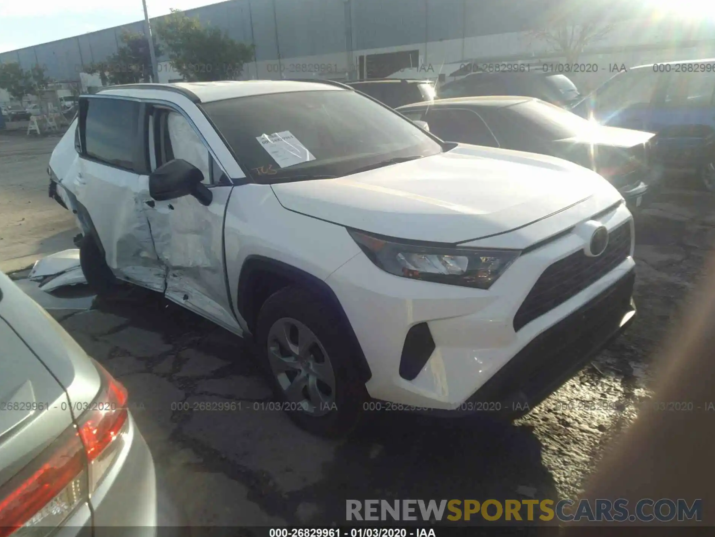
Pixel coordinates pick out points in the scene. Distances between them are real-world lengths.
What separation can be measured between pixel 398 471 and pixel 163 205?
6.98ft

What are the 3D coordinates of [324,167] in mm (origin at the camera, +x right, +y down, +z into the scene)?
(-185, -558, 2910)

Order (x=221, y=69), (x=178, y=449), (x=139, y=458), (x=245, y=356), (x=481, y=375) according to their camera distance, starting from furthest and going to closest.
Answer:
(x=221, y=69) → (x=245, y=356) → (x=178, y=449) → (x=481, y=375) → (x=139, y=458)

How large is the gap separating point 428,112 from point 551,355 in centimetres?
394

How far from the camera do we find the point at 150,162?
3.51 meters

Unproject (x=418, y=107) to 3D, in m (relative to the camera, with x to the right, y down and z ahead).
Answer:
(0.67, -1.76, 5.76)

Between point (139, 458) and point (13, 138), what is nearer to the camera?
point (139, 458)

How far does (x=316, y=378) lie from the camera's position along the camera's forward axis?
2.57 metres

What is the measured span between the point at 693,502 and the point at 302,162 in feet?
8.08

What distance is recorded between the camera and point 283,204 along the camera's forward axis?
8.25 feet

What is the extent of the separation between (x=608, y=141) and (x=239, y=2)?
42.9m

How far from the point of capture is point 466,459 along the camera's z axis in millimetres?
2535

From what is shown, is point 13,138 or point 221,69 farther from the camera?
point 221,69

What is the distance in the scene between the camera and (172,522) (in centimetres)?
150

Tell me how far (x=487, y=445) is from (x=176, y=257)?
218cm

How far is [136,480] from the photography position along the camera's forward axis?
1.42 meters

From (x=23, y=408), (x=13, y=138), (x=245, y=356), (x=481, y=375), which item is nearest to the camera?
(x=23, y=408)

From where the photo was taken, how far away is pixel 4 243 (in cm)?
666

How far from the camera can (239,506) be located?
2.33m

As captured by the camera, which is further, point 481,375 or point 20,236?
point 20,236

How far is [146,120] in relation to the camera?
3.53 m

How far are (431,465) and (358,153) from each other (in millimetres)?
1791

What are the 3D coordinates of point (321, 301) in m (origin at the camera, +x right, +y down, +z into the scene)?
(-0.16, 0.15, 2.37)
